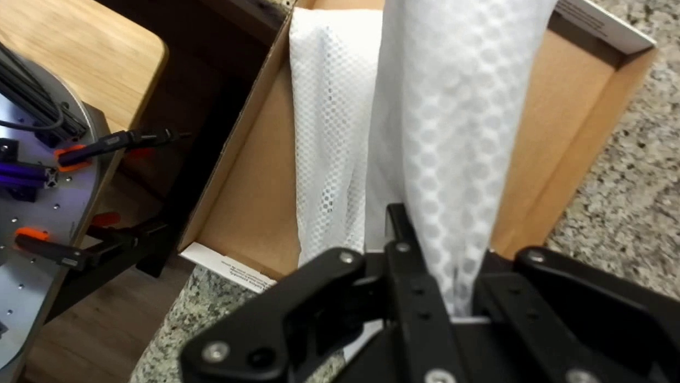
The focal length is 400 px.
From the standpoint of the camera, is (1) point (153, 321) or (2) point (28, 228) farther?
(1) point (153, 321)

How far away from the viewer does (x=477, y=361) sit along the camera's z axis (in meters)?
0.084

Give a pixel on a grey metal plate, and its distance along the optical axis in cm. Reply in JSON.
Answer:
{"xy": [34, 314], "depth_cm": 54.0}

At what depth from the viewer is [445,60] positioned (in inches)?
4.97

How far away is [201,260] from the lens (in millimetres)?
414

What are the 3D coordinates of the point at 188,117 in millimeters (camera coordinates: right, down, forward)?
(-469, -229, 1259)

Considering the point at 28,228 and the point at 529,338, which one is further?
the point at 28,228

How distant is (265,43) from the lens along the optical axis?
120.5 centimetres

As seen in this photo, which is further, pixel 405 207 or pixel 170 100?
pixel 170 100

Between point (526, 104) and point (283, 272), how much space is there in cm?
31.8

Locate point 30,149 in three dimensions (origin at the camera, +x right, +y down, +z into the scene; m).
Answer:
(-0.382, -0.052, 0.503)

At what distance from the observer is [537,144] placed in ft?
1.392

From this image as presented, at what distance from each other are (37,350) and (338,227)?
1.495 metres

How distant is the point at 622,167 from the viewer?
442mm

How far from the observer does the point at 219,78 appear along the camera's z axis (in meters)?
1.241

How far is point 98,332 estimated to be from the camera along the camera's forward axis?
1359mm

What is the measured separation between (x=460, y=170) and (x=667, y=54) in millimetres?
451

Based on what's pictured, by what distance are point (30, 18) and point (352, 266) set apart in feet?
1.900
